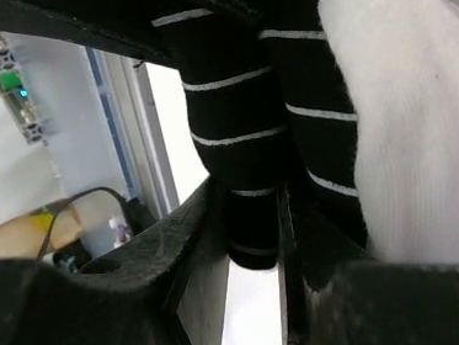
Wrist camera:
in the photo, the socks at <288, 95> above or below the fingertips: Above
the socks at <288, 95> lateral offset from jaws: Right: 0.9 centimeters
